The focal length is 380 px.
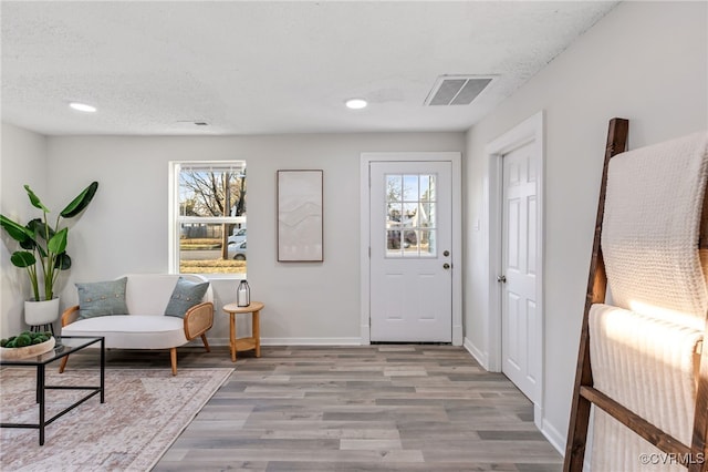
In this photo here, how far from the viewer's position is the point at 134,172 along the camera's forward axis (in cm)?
425

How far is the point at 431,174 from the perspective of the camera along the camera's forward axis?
4.21 metres

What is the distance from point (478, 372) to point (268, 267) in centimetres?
241

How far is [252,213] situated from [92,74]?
6.51ft

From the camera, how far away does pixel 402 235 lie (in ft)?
13.9

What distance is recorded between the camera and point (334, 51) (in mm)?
2230

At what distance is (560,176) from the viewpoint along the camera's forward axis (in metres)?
2.23

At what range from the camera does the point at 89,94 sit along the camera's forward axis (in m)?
2.95

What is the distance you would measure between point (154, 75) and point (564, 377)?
3258 millimetres

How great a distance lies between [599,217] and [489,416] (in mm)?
1621

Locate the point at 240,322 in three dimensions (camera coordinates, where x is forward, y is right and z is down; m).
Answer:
(4.21, -1.27, 0.97)

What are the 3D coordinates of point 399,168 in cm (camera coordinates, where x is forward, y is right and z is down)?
(421, 51, -75)

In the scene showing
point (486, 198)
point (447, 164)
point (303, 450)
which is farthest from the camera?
point (447, 164)

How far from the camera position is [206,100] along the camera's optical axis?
121 inches

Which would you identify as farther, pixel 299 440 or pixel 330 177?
pixel 330 177

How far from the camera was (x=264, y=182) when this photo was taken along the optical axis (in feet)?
13.9

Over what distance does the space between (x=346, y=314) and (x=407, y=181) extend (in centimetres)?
164

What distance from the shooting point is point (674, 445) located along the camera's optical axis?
1.22 m

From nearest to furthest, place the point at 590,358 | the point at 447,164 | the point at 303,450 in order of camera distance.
the point at 590,358, the point at 303,450, the point at 447,164

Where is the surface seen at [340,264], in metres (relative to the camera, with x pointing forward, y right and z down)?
(4.25, -0.16, 0.32)

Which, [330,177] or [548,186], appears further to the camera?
[330,177]

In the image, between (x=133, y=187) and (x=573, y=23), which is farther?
(x=133, y=187)

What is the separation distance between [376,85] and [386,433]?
2.39 m
